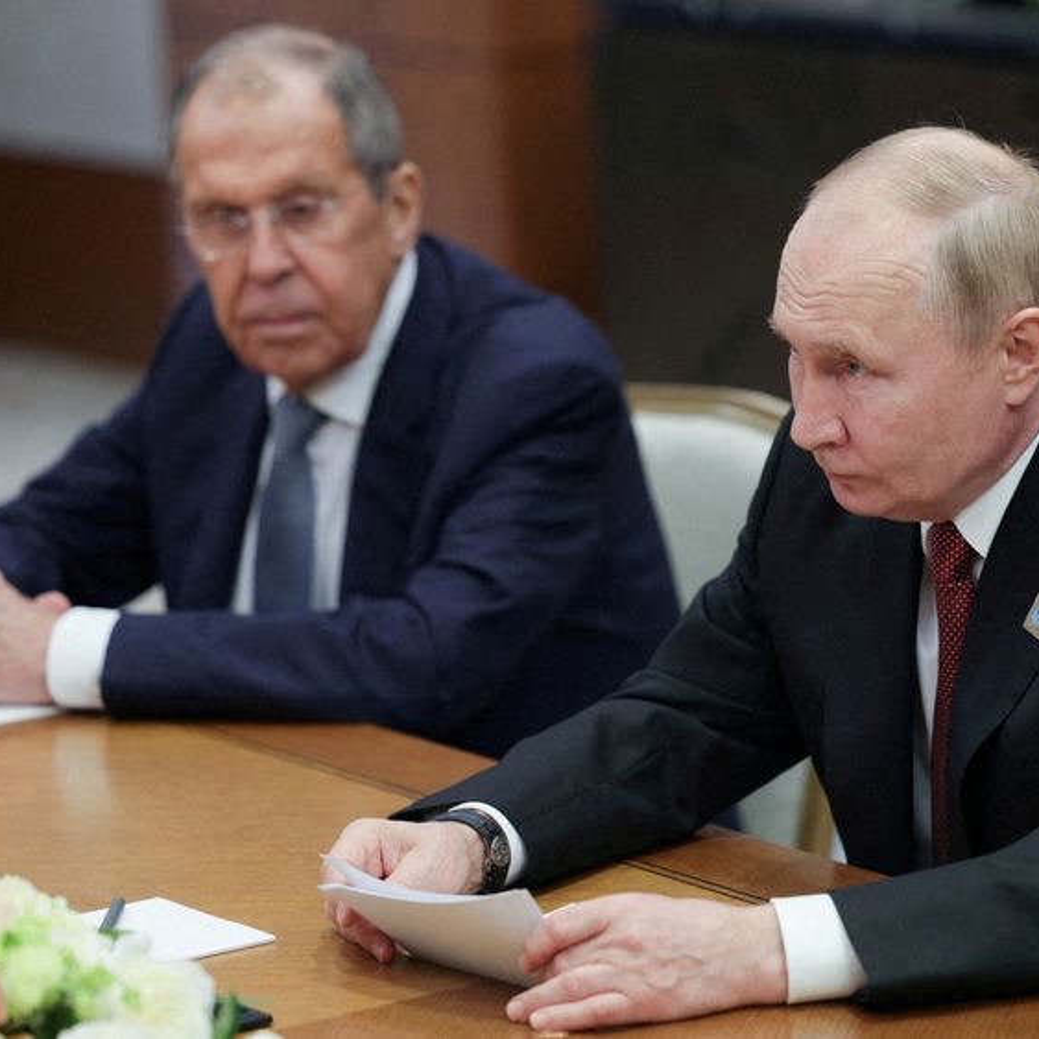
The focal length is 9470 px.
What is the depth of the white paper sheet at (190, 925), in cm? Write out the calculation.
Edges: (85, 914), (274, 940)
Actual size ≈ 11.5 cm
Apparent size = √((274 - 85)² + (940 - 914)²) = 191 px
Depth = focal length · actual size / apparent size = 9470 · 11.5 / 191 = 570.2 cm
